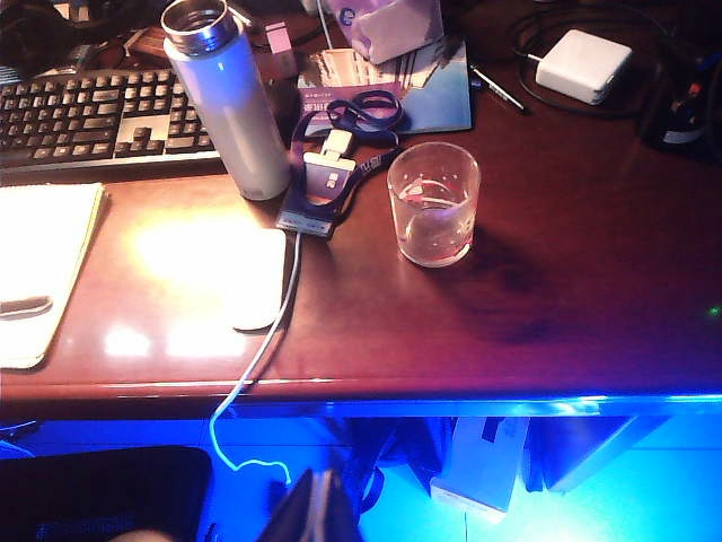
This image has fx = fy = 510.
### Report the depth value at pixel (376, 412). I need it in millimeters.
about 464 millimeters

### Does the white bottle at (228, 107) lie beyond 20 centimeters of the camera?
yes

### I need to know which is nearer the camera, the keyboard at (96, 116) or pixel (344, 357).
pixel (344, 357)

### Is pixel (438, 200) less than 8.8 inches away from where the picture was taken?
no

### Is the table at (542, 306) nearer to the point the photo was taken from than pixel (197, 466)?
yes

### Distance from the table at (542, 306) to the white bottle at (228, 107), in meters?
about 0.333 meters

